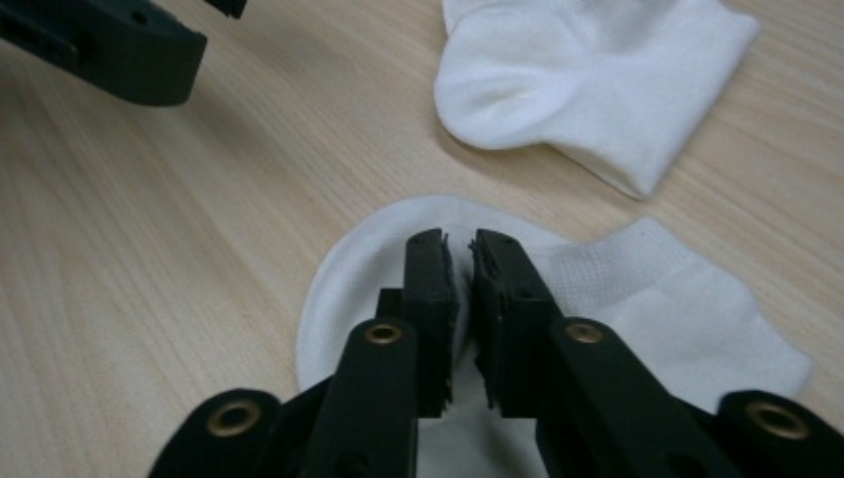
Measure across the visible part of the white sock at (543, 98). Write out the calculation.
True size: about 8.7 cm
Edge pixels: (434, 98), (715, 98)
Size in pixels = 715 - 434 = 281 px
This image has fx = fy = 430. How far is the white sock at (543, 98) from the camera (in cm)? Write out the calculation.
Distance from the camera = focal length * true size / size in pixels = 430 * 8.7 / 281 = 13.3 cm
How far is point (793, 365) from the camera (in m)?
0.087
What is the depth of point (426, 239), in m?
0.091
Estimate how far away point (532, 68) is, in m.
0.144
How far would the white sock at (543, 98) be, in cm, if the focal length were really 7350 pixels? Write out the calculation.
Distance from the camera = focal length * true size / size in pixels = 7350 * 8.7 / 281 = 227.6 cm
